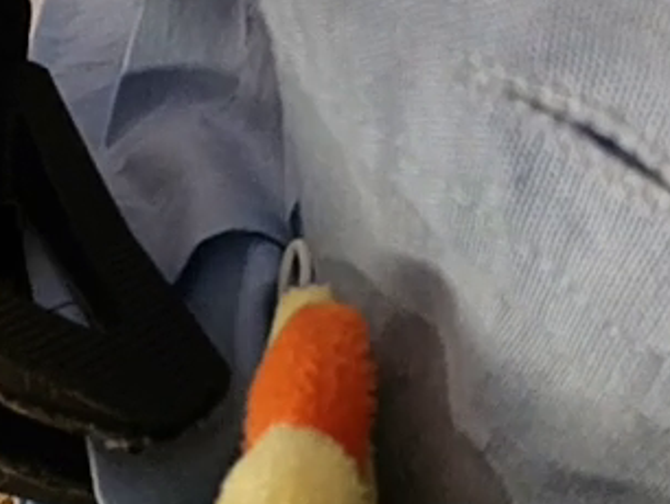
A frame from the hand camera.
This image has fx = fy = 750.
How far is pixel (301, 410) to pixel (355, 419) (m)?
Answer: 0.005 m
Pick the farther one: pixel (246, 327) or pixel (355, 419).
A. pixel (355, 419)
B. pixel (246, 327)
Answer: B
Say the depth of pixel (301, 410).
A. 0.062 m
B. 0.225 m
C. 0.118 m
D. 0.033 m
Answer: A
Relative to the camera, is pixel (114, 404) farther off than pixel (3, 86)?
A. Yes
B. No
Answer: B
